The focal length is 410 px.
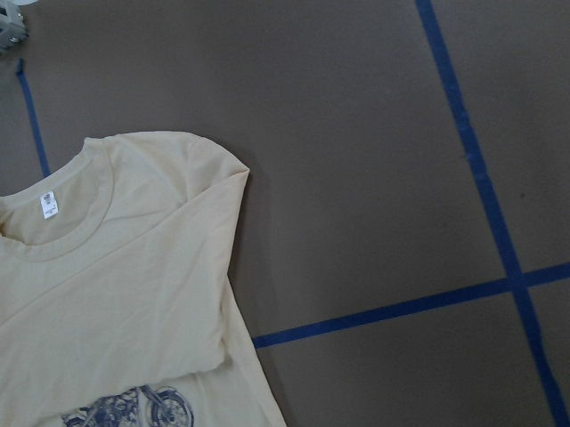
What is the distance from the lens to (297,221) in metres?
0.344

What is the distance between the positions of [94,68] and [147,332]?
26.8 centimetres

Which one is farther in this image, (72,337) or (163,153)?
(72,337)

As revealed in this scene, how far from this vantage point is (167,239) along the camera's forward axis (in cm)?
37.9

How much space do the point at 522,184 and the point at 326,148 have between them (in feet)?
0.473

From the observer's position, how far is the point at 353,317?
0.329 meters

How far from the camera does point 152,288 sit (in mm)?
388

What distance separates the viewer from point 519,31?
0.937 ft

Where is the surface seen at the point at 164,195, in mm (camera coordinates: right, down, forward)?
(-114, -16, 386)

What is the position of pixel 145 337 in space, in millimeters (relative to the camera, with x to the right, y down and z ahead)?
(-129, 116, 379)

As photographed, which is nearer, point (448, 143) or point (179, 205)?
point (448, 143)

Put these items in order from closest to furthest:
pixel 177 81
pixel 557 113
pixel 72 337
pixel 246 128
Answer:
pixel 557 113
pixel 246 128
pixel 177 81
pixel 72 337

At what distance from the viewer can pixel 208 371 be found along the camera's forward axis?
0.372 meters

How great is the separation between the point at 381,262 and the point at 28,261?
1.249 feet

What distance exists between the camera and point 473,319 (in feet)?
0.980

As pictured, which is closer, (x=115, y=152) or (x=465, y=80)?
(x=465, y=80)

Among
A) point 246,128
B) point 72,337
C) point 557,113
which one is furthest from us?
point 72,337

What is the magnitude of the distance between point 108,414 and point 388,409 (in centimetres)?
28.1

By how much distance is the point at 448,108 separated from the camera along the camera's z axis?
0.303 metres

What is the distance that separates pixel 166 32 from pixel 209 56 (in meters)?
0.054

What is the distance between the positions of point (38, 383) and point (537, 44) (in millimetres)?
547

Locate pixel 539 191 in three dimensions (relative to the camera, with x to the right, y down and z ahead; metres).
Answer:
(0.174, -0.014, 0.283)

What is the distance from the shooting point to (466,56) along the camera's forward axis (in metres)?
0.298
